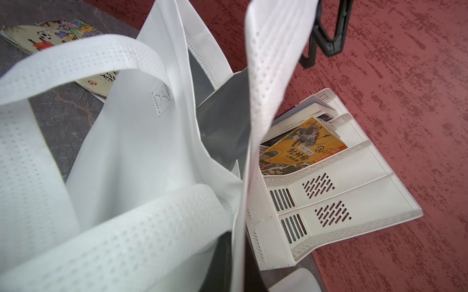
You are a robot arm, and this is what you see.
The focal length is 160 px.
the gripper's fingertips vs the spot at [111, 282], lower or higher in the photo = higher
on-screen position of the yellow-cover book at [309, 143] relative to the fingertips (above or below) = above
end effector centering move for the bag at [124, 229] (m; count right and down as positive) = (-0.042, -0.031)
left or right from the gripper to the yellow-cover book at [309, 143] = right
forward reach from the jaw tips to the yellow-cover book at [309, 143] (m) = 0.277
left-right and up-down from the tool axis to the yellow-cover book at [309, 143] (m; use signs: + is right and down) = (0.178, 0.082)
